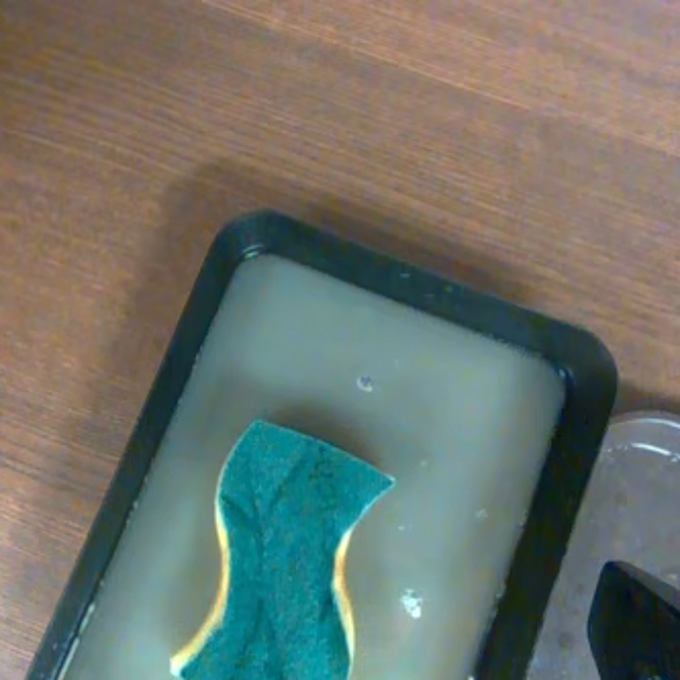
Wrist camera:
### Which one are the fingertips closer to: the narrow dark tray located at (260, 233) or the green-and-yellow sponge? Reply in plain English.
Looks like the green-and-yellow sponge.

